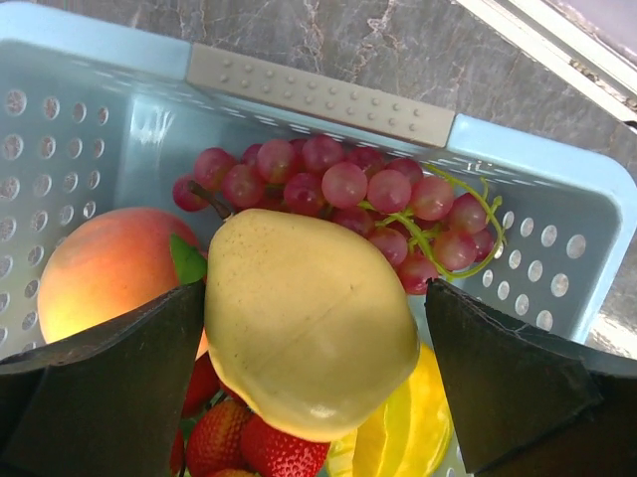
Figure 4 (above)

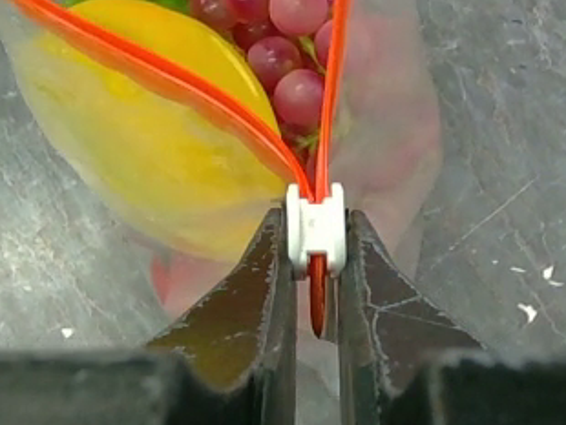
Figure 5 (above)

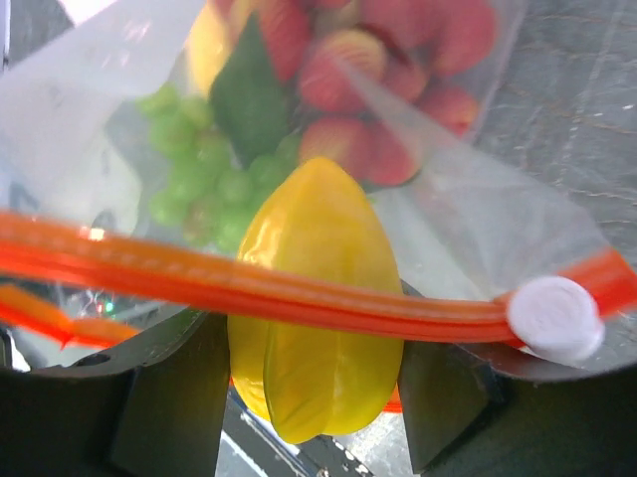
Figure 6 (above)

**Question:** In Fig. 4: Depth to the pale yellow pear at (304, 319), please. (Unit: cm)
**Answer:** Approximately 11.7 cm.

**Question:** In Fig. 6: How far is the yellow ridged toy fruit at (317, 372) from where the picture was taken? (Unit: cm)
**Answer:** Somewhere near 10.6 cm.

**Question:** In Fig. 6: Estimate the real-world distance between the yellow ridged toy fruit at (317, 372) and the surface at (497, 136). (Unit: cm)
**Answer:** About 19.5 cm apart.

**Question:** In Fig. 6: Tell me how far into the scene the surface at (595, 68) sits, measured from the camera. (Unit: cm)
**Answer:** The depth is 20.3 cm.

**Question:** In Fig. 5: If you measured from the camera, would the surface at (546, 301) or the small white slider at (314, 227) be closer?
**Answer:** It looks like the small white slider at (314, 227) is nearer.

